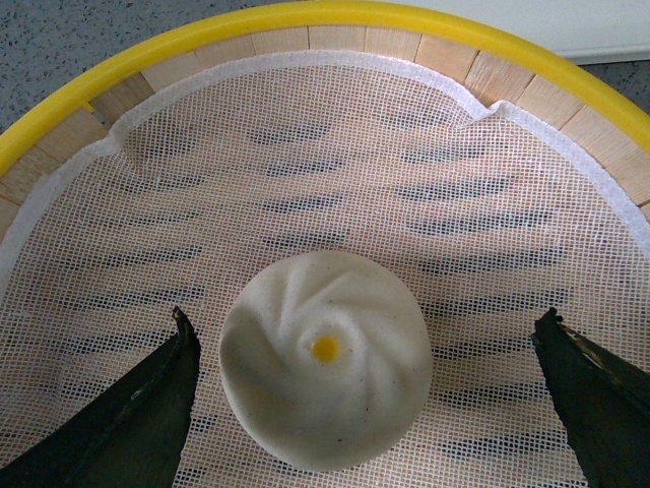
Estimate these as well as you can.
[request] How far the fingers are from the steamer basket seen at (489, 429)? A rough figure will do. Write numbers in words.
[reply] five centimetres
